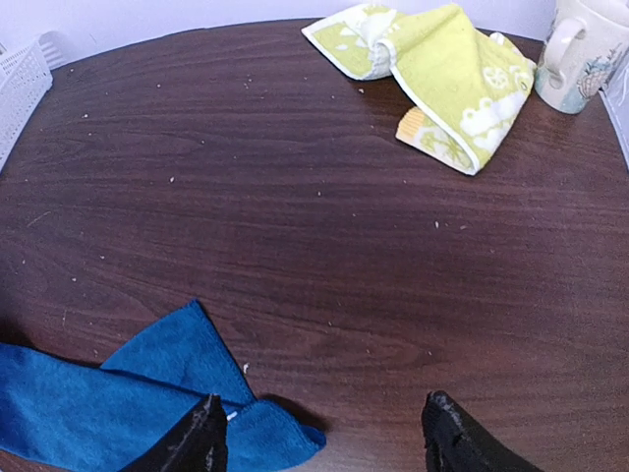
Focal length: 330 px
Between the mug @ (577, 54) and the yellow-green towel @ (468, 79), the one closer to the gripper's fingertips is the yellow-green towel.
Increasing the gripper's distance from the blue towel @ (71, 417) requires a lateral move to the right.
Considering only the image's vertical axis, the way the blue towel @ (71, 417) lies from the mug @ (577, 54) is down.
